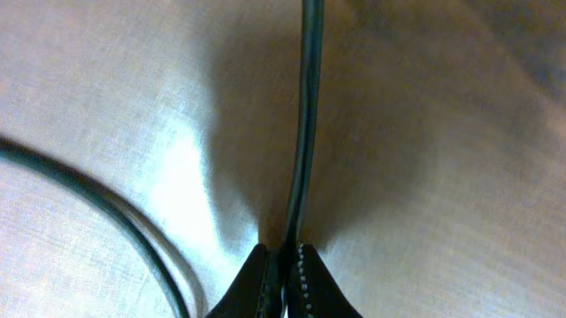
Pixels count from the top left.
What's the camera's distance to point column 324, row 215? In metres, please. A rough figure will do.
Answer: About 0.09 m
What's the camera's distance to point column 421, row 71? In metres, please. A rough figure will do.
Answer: About 0.08 m
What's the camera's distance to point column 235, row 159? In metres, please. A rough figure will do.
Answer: About 0.09 m
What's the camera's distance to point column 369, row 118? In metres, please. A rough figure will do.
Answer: About 0.08 m
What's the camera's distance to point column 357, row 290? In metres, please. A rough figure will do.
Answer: About 0.11 m
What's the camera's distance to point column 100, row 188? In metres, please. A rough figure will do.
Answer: About 0.09 m
